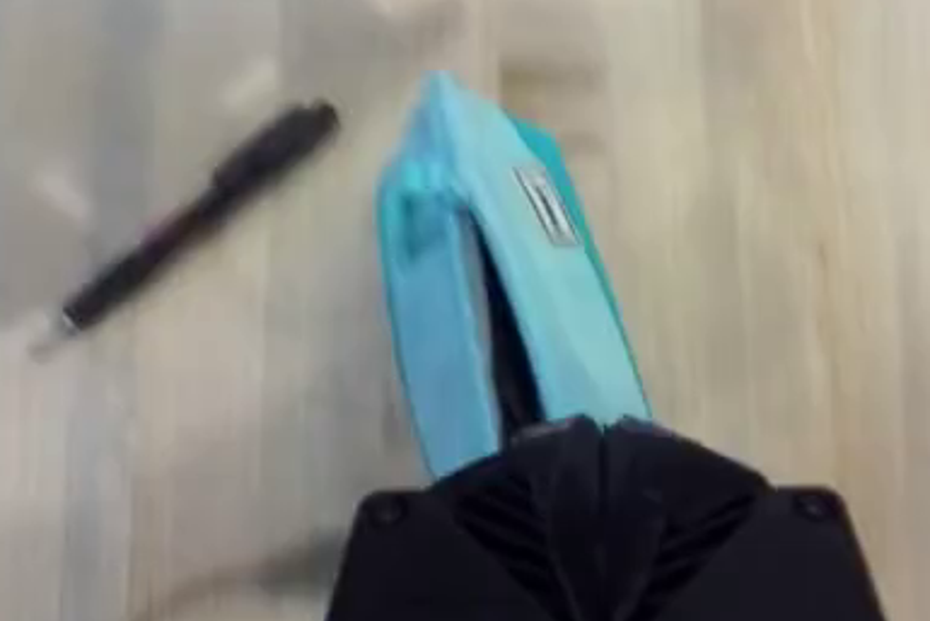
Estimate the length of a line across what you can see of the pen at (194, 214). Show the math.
True size ≈ 13.8 cm
Edges: (46, 334), (329, 107)
Apparent size = sqrt((329 - 46)^2 + (334 - 107)^2) = 363 px
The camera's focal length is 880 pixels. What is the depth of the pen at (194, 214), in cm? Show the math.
Depth = focal length * true size / apparent size = 880 * 13.8 / 363 = 33.5 cm
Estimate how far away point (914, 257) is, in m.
0.407
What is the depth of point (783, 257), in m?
0.394
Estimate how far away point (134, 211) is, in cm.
34.3
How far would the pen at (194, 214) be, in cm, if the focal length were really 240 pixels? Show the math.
Depth = focal length * true size / apparent size = 240 * 13.8 / 363 = 9.1 cm
